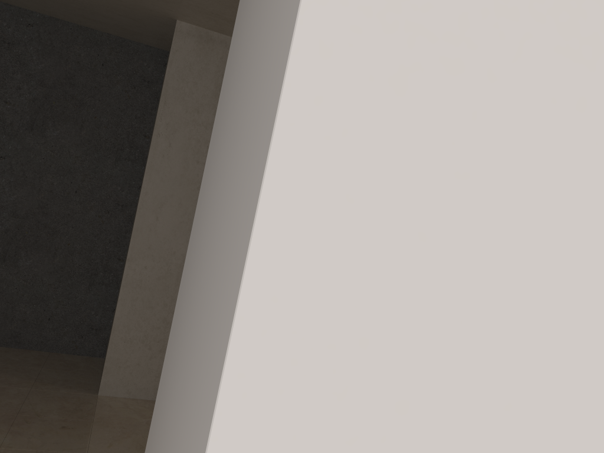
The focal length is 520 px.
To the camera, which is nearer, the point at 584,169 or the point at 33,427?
the point at 584,169

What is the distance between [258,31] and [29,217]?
3689mm

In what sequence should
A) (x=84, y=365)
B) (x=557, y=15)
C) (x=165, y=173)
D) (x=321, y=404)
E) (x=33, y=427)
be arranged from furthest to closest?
(x=84, y=365)
(x=165, y=173)
(x=33, y=427)
(x=557, y=15)
(x=321, y=404)

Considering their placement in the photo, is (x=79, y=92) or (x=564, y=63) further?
(x=79, y=92)

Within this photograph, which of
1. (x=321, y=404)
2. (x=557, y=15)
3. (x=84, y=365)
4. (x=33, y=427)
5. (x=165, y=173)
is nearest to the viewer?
(x=321, y=404)

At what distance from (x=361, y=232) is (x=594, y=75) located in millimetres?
415

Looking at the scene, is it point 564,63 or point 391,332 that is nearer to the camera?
point 391,332

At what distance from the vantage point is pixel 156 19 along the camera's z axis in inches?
137

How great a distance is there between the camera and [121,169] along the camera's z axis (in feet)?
13.5

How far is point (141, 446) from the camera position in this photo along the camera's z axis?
283cm

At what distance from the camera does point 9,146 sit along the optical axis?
3869 mm

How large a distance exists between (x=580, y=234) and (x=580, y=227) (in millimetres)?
10

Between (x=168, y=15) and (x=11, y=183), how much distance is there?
5.74 ft

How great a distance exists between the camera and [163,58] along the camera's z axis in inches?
164

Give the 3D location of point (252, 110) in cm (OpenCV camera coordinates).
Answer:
(-7, -17, 75)

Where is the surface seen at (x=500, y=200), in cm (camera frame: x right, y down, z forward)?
(27, -4, 70)

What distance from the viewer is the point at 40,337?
13.2ft

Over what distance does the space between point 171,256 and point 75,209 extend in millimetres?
1083

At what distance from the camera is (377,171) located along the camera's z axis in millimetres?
643

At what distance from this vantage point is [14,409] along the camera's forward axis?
296 centimetres

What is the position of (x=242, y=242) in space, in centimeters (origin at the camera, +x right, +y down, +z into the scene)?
(-7, 2, 63)

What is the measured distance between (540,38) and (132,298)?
10.4 ft

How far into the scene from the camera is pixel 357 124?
63 centimetres
